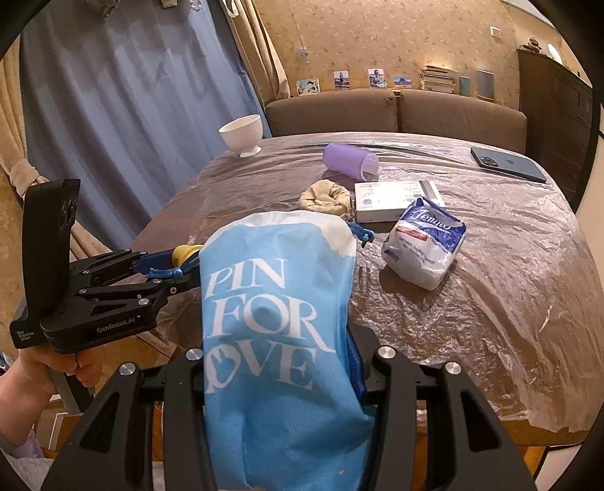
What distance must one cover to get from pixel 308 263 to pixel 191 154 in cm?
118.1

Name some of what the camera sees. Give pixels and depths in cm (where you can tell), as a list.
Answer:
- dark phone [508, 164]
- blue curtain [124, 113]: 64.5 cm
- light blue drawstring bag [277, 340]: 7.4 cm
- tissue pack [425, 242]: 15.8 cm

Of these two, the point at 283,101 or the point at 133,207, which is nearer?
the point at 133,207

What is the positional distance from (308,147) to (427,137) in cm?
22.4

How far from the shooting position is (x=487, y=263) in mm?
153

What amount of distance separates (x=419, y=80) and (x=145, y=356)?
7.788 feet

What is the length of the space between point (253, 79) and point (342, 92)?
25.39 inches

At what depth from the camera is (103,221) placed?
2.235 feet

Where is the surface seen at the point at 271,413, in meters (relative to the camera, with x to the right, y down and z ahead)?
(-0.007, 0.052, 0.063)

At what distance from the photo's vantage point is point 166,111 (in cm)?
82.8

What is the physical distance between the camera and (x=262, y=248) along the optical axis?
100mm

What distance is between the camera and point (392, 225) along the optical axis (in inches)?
8.39

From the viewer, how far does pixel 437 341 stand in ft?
0.43

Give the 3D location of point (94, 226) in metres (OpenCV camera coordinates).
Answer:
(-0.759, -0.106, 0.648)

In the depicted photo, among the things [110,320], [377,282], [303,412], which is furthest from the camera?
[377,282]

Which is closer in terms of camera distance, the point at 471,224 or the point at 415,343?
the point at 415,343

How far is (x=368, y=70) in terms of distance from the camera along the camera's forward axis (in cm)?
122.1

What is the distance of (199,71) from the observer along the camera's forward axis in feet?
3.03
